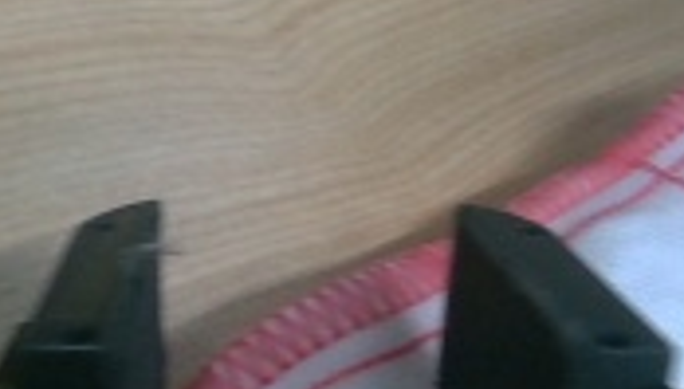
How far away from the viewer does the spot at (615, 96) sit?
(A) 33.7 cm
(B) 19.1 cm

B

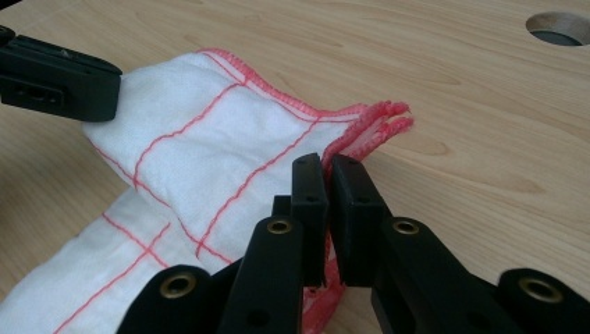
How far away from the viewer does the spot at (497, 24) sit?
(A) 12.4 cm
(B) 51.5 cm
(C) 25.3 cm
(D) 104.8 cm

C

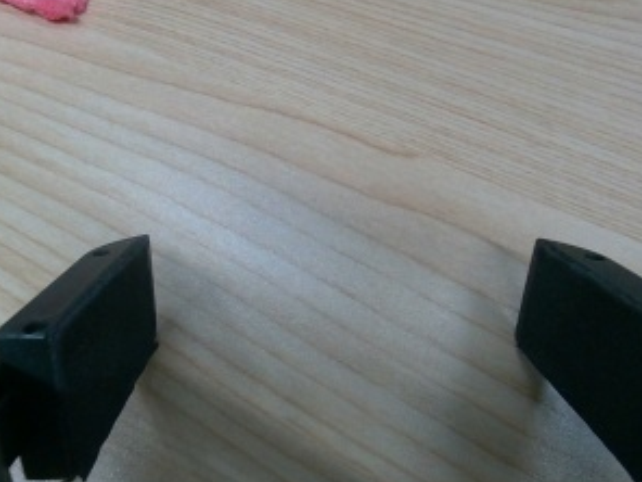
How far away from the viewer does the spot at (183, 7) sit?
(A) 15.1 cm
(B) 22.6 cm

A

